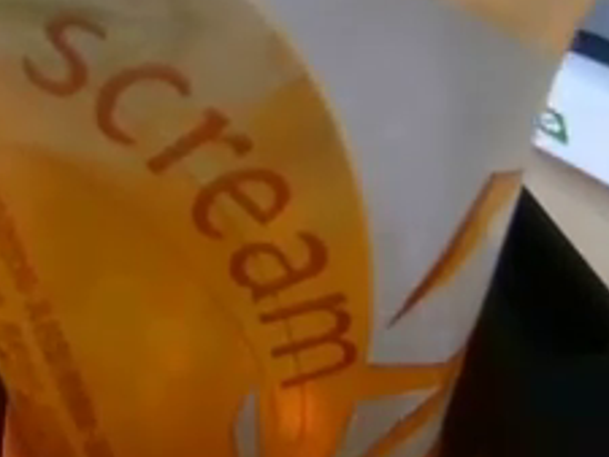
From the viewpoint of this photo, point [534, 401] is 8 cm away.
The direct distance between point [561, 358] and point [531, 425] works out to 1 cm.
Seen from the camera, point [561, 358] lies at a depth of 9 cm.
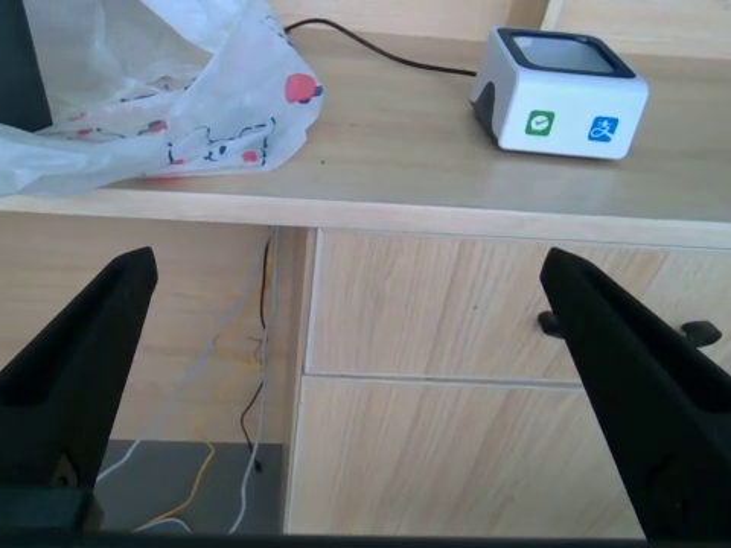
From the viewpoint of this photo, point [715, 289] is 36 cm away.
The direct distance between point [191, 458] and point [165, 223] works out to 60 cm.
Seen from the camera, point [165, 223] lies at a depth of 80 cm.
